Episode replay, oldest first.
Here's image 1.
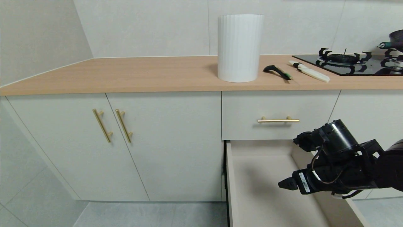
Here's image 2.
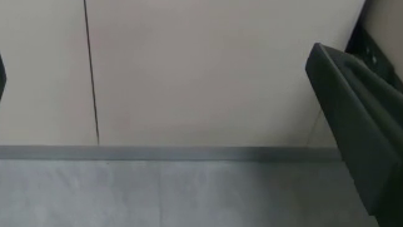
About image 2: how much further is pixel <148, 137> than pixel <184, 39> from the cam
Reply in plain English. 15 centimetres.
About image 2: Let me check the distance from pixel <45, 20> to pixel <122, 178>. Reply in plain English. Around 38 centimetres.
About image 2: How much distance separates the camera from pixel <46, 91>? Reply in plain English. Close to 64 centimetres.
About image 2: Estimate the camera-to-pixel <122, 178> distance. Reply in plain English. 82 centimetres or so.
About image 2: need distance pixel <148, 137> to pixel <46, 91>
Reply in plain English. ~21 centimetres
